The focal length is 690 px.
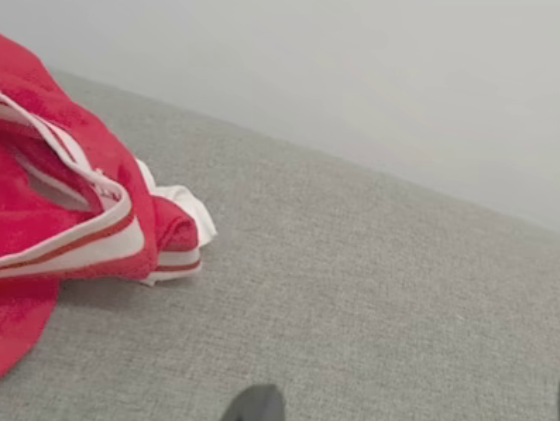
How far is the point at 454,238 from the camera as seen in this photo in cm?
38.1

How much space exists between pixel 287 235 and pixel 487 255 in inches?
4.49

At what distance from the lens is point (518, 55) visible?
1.976 feet

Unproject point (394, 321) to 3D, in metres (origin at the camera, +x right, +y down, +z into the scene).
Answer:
(0.049, 0.048, 0.297)

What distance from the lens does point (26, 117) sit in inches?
10.11

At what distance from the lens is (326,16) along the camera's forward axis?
24.11 inches

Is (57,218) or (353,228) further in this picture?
(353,228)

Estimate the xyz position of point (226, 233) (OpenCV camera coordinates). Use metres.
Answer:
(-0.024, 0.011, 0.333)

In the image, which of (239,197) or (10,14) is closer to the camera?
(239,197)

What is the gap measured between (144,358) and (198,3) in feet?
1.408

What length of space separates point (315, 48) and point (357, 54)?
0.121 feet

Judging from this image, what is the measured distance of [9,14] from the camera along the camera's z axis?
25.37 inches

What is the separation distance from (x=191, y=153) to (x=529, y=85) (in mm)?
355

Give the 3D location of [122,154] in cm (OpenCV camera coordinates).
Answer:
(-5.8, -2.0, 28.3)

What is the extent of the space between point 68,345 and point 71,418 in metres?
0.032

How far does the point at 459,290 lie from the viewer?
33.1 cm

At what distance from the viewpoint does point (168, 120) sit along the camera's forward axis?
16.99 inches

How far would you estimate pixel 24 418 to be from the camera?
22.7 centimetres

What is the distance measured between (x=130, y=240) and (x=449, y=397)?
13.1 cm

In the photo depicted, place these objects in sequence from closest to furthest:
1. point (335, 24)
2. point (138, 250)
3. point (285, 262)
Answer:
point (138, 250)
point (285, 262)
point (335, 24)

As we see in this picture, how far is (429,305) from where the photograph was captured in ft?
1.030

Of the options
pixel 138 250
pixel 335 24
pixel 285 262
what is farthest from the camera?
pixel 335 24

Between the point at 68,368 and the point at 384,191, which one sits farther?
the point at 384,191
